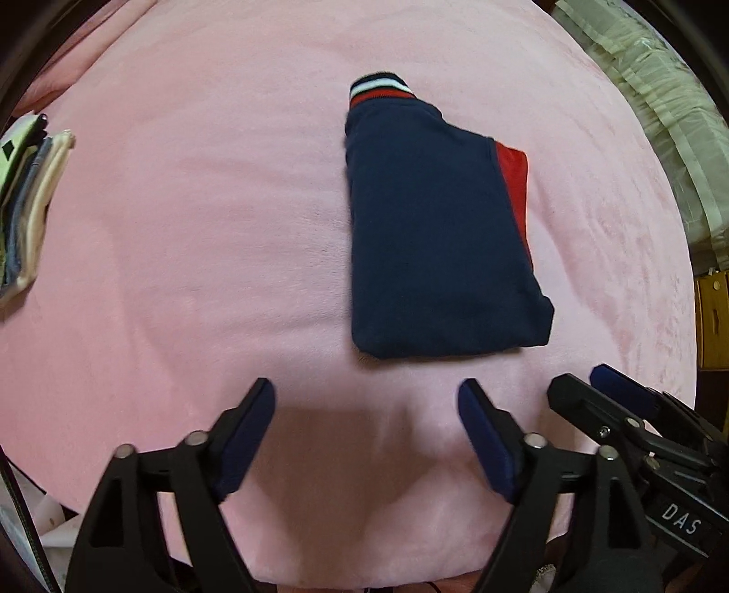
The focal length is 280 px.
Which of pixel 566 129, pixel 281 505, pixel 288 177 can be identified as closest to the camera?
pixel 281 505

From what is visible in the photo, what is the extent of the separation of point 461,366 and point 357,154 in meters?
0.171

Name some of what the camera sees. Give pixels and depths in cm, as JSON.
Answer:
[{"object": "pink bed", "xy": [205, 228], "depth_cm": 19.4}, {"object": "navy garment", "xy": [433, 233], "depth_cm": 18.0}]

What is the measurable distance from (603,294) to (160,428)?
1.404 ft

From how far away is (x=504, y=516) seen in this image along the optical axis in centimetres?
17.7

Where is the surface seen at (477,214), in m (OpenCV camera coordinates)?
(0.082, -0.069, 0.186)

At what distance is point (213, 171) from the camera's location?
0.202m

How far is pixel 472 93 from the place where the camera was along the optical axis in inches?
9.51

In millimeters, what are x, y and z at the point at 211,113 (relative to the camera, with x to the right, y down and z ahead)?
(-165, -209, 214)

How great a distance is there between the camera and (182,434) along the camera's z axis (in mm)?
171

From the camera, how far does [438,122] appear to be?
0.189 m

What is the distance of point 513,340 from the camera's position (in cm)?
18.4

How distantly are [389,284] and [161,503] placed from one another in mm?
280

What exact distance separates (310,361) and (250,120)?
0.763 ft

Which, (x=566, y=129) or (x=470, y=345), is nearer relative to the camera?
(x=470, y=345)

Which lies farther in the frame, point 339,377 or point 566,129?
point 566,129

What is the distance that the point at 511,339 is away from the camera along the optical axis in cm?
18.4

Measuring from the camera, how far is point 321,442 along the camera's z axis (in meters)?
0.180
